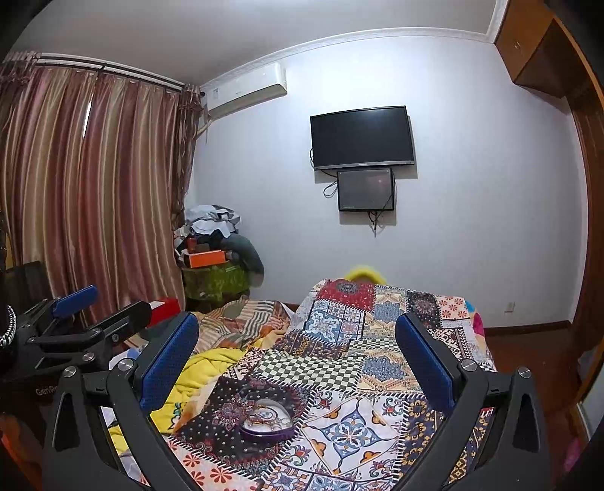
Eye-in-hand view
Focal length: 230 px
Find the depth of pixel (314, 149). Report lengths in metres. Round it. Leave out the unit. 1.62
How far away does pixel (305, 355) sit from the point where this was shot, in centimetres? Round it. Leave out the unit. 68
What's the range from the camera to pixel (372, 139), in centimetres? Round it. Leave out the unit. 143
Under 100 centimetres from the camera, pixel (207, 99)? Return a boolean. false
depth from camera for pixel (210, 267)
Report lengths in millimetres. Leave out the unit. 1703
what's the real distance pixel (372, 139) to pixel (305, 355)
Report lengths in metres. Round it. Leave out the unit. 1.42
